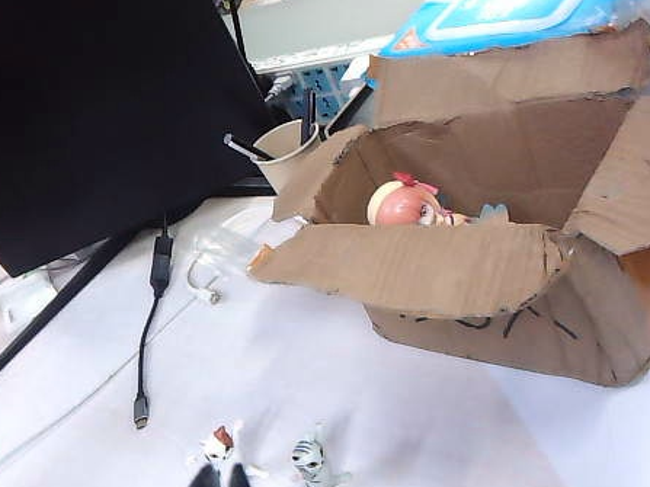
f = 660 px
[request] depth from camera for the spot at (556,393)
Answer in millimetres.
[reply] 439 millimeters
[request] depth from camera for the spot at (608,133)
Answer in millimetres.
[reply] 408 millimeters
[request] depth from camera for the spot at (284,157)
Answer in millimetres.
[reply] 638 millimeters
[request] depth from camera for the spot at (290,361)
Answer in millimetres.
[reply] 553 millimeters
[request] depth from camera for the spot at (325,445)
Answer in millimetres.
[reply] 472 millimeters
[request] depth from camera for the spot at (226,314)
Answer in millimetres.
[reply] 638 millimeters
